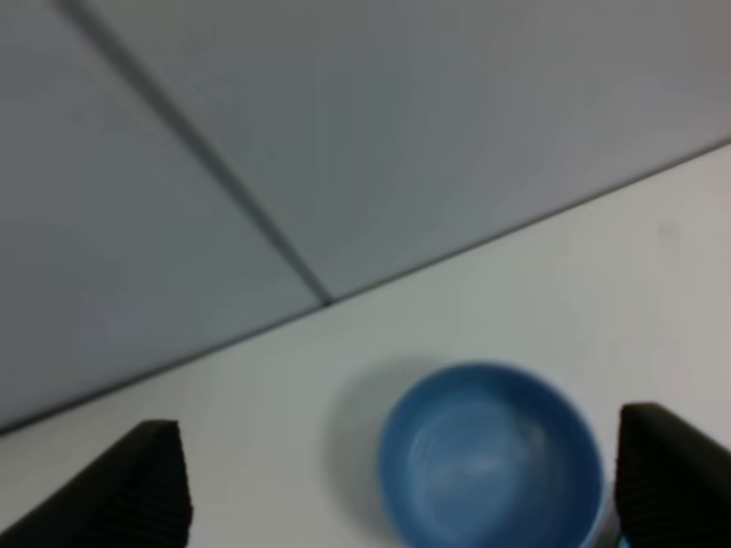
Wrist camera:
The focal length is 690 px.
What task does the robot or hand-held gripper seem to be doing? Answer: Probably reaching for the blue object
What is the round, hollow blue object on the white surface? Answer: A bowl
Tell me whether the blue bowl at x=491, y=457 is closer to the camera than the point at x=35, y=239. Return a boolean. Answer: False
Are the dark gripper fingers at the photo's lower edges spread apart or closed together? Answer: Spread apart
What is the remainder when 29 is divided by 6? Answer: The remainder is 5.
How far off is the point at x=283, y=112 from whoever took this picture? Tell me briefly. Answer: Around 247 millimetres.
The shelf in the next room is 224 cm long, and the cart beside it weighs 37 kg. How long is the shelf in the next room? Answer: 224 cm
